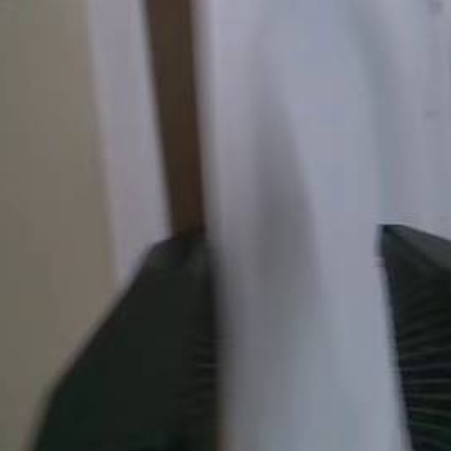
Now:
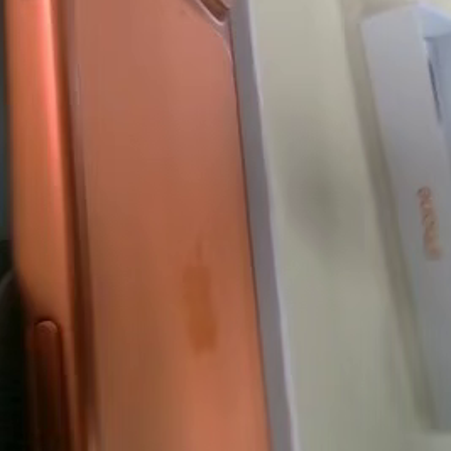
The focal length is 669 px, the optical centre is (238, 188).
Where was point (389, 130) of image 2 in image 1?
out of view
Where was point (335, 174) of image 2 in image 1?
out of view
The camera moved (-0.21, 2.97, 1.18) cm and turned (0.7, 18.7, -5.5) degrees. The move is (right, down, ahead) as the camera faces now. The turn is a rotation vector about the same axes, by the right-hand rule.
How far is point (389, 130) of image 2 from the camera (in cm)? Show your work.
In image 1: out of view, so can't triangulate
Depth ~ 29.6 cm
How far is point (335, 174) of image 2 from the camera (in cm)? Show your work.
In image 1: out of view, so can't triangulate
Depth ~ 25.1 cm
